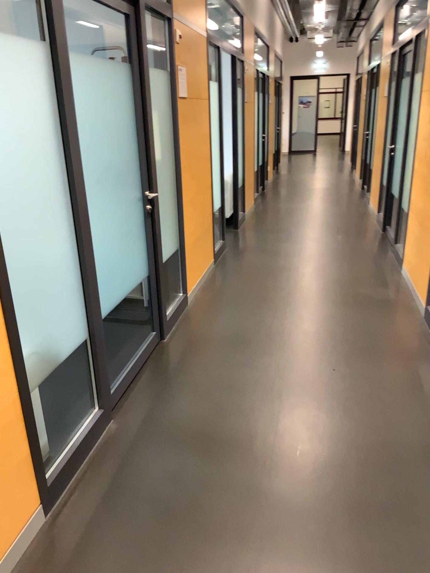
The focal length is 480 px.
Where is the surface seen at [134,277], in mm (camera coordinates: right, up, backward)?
(-473, 16, -2818)

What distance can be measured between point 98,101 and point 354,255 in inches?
133

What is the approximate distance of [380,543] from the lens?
1699 millimetres

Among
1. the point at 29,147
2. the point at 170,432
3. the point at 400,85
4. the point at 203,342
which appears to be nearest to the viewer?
the point at 29,147

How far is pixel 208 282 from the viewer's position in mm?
4332

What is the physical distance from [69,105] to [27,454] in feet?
4.46

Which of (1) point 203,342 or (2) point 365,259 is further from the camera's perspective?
(2) point 365,259

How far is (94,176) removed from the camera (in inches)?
88.4

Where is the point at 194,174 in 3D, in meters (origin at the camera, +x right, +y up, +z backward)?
(-0.16, 0.88, -3.94)

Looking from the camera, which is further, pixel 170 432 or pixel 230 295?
pixel 230 295

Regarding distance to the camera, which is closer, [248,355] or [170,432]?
[170,432]

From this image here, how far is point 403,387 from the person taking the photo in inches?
103

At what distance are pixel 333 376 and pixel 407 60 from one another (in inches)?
126

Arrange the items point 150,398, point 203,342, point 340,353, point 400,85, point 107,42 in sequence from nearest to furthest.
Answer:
point 150,398 < point 340,353 < point 203,342 < point 107,42 < point 400,85

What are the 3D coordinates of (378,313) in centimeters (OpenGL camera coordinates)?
(124, -25, -360)

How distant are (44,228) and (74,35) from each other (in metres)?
2.50

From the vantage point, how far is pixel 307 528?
1.77 metres

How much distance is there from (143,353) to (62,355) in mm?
1043

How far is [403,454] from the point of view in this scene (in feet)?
7.02

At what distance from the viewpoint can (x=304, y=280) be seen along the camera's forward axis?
170 inches

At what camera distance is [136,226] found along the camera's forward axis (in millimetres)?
2809

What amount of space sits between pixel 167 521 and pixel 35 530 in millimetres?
497

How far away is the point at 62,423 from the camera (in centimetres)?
226
